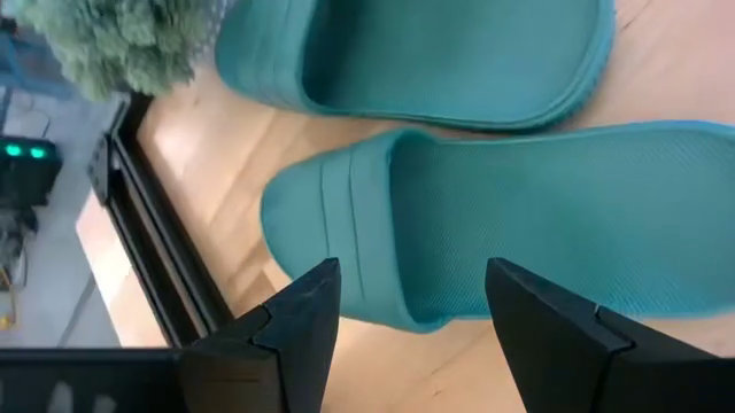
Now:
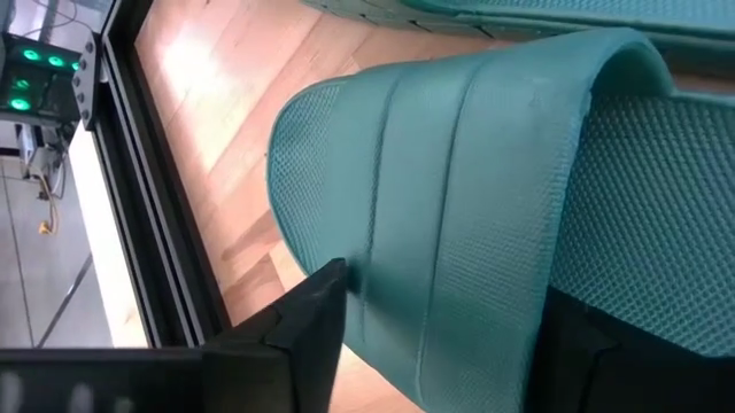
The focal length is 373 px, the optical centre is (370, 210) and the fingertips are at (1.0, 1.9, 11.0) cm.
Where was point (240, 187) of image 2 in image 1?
[235, 229]
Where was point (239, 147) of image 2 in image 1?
[231, 202]
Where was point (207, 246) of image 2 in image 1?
[214, 277]
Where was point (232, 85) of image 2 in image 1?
[220, 161]
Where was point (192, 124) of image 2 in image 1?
[192, 191]
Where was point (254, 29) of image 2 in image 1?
[233, 120]
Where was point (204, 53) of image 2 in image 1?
[196, 139]
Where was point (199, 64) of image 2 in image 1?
[192, 147]
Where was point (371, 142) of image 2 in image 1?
[317, 199]
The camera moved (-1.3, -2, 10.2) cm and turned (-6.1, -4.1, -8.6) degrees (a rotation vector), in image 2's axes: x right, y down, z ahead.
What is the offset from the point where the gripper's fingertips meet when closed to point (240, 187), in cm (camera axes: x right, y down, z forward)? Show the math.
Same point in image 1: (235, 229)
Lens distortion: small
Corrected for the turn = (235, 229) rotated by (6.1, 4.1, 8.6) degrees = (266, 171)
Parallax in x = 266 − 240 = 26 px
Pixels from centre = 266 − 370 = -104 px
Depth = (focal length × move right − pixels from centre × move ahead) ÷ parallax = (373 × (-1.3) − (-104) × 10.2) ÷ 26 = (-484.9 − (-1060.8)) ÷ 26 = 575.9 ÷ 26 = 22.1 cm
Right of the camera = (x − centre x) × depth ÷ focal length = (240 − 370) × 22.1 ÷ 373 = -7.7 cm
Down from the camera = (y − centre y) × depth ÷ focal length = (187 − 210) × 22.1 ÷ 373 = -1.4 cm
Offset = (right, down, depth) − fingertips = (-7.7, -1.4, 22.1) − (1.0, 1.9, 11.0) = (-8.7, -3.3, 11.1) cm
If I closed now, would that point be between the fingertips? no
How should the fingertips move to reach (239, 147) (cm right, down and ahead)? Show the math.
Same point in image 1: (231, 202)
Lens distortion: small
Corrected for the turn = (231, 202) rotated by (6.1, 4.1, 8.6) degrees = (265, 144)
Parallax in x = 265 − 239 = 26 px
Pixels from centre = 265 − 370 = -105 px
Depth = (focal length × move right − pixels from centre × move ahead) ÷ parallax = (373 × (-1.3) − (-105) × 10.2) ÷ 26 = (-484.9 − (-1071)) ÷ 26 = 586.1 ÷ 26 = 22.5 cm
Right of the camera = (x − centre x) × depth ÷ focal length = (239 − 370) × 22.5 ÷ 373 = -7.9 cm
Down from the camera = (y − centre y) × depth ÷ focal length = (147 − 210) × 22.5 ÷ 373 = -3.8 cm
Offset = (right, down, depth) − fingertips = (-7.9, -3.8, 22.5) − (1.0, 1.9, 11.0) = (-8.9, -5.7, 11.5) cm
If I closed now, would that point be between the fingertips? no
